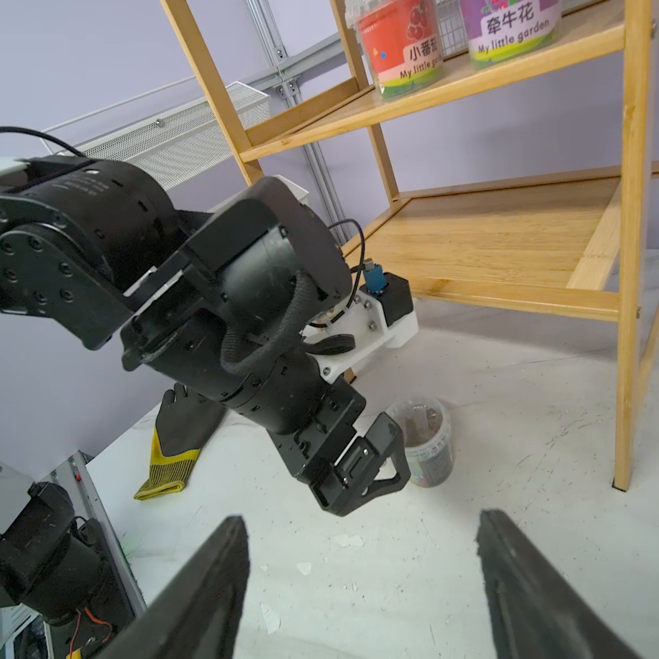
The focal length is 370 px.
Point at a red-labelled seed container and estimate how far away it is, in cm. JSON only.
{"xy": [397, 28], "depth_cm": 26.3}
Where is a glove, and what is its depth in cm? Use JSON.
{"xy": [189, 417], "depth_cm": 59.7}
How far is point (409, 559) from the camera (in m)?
0.335
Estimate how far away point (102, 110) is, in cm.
62.2
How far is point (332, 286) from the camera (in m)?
0.180
